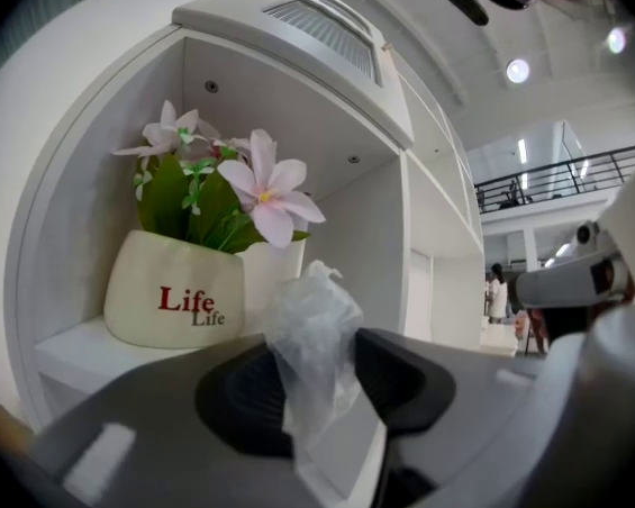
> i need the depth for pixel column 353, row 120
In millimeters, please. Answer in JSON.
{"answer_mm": 145}
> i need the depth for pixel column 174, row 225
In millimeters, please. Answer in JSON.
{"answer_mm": 108}
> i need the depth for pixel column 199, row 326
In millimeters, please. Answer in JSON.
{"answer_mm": 104}
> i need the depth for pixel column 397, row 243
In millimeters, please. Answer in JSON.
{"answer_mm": 167}
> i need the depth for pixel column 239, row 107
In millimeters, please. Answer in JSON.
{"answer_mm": 135}
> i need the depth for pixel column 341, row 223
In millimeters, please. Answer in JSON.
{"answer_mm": 256}
